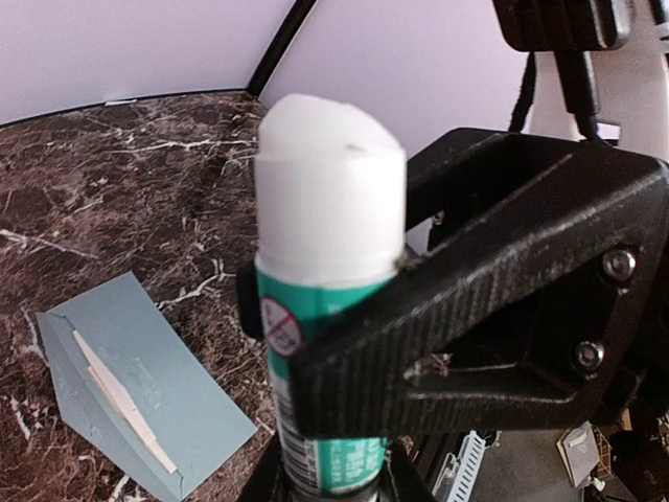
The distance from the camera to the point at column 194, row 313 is 37.7 centimetres.
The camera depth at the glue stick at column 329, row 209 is 4.4 centimetres.
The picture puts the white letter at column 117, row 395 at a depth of 27.2 centimetres.
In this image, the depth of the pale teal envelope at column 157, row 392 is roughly 29.6 centimetres.
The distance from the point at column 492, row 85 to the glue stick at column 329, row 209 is 69.4 centimetres.
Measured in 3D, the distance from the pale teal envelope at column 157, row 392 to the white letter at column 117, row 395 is 3.9 centimetres.
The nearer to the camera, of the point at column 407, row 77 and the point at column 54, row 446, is the point at column 54, row 446.
